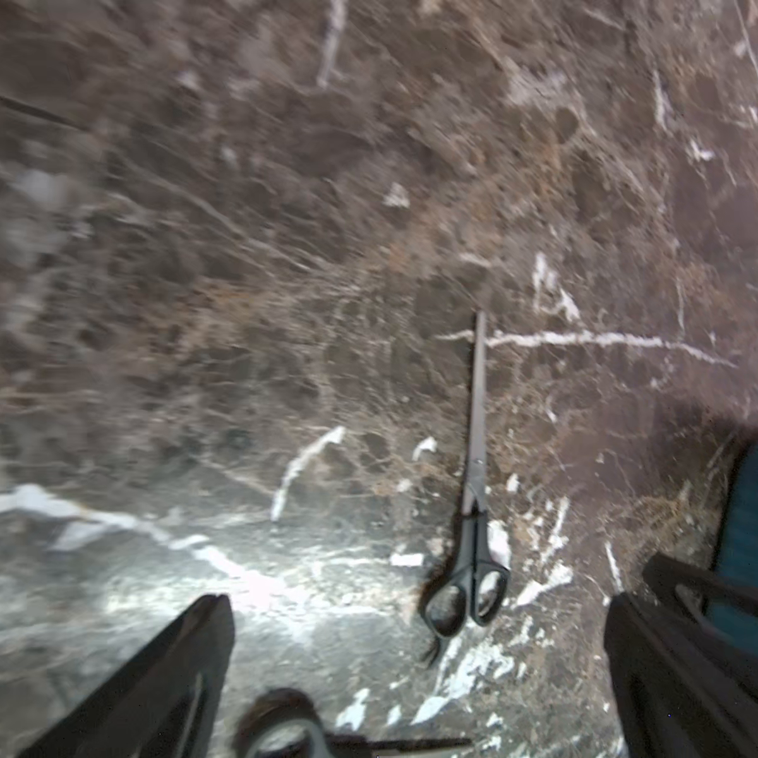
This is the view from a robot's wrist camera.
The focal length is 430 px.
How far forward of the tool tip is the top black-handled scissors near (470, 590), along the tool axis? For the fingertips to be even with the top black-handled scissors near (470, 590), the arm must advance 8.7 cm.
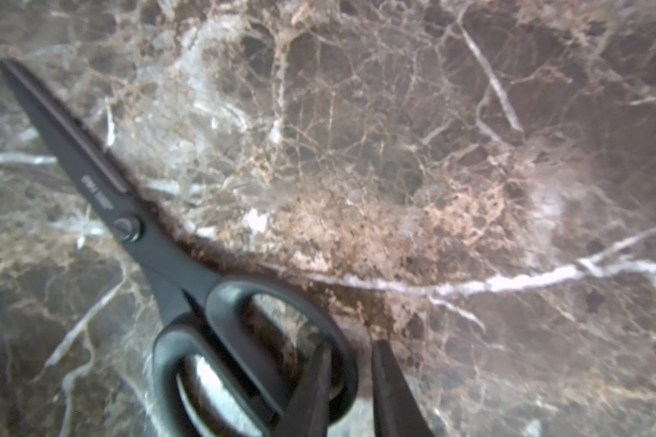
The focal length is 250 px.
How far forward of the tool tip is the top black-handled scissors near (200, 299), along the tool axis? For the fingertips to be even with the top black-handled scissors near (200, 299), the arm must advance 0.8 cm.
